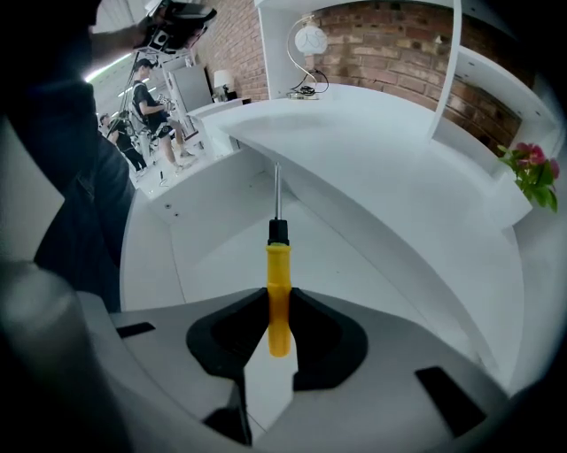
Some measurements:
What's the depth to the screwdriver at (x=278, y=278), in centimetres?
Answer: 9.9 centimetres.
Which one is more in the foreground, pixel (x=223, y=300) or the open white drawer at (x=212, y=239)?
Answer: Pixel (x=223, y=300).
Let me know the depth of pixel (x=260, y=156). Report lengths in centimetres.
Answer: 31.5 centimetres.
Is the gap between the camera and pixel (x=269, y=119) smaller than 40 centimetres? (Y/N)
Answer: Y.
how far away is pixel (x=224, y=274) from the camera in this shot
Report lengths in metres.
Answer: 0.201 metres.
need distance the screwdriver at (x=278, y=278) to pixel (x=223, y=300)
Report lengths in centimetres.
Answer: 4.3 centimetres.
